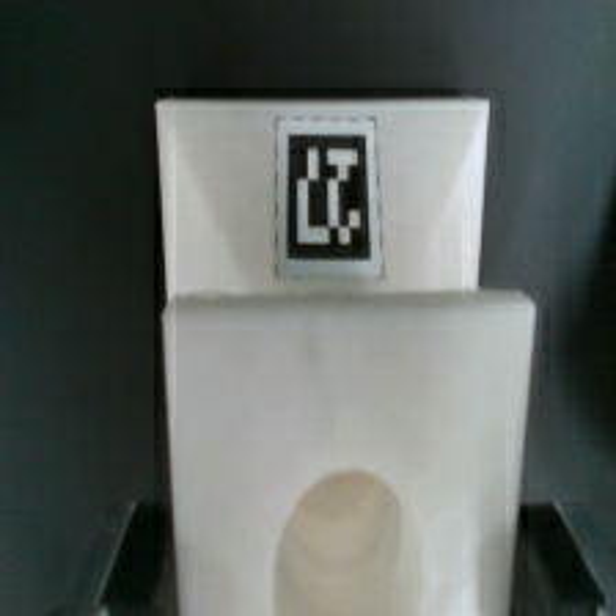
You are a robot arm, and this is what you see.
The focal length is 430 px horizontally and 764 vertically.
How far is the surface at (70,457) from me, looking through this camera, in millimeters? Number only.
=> 140
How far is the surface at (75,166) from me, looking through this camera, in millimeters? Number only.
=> 125
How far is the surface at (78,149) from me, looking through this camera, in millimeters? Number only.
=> 124
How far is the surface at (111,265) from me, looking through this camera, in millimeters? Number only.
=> 130
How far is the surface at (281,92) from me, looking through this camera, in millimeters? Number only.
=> 124
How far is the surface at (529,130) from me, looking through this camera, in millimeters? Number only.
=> 130
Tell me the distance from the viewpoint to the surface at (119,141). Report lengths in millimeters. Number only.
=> 124
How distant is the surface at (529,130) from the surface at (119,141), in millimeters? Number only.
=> 120
